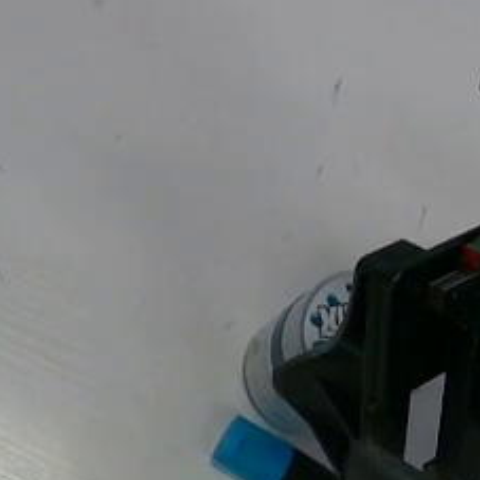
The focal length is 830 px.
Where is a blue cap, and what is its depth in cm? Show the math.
Pixel: (256, 455)
Edge pixels: (221, 436), (284, 474)
Apparent size = sqrt((284 - 221)**2 + (474 - 436)**2) = 74 px
True size ~ 3.5 cm
Depth = focal length * true size / apparent size = 830 * 3.5 / 74 = 39.3 cm
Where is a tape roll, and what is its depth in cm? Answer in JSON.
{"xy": [305, 324], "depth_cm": 35.8}
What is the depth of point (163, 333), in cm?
41.3
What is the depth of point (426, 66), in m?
0.482
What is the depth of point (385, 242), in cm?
44.9
